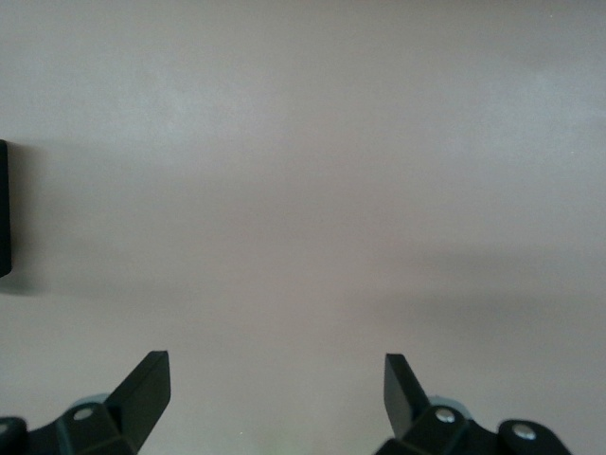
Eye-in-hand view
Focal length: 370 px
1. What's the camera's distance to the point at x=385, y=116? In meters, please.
0.539 meters
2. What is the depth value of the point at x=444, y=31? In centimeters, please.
51.5 centimeters
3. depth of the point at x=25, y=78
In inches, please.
21.8 inches
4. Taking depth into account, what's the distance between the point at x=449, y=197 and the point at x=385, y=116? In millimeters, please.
156 millimeters
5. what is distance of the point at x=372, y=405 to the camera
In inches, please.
24.5 inches
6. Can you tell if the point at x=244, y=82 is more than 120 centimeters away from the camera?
no
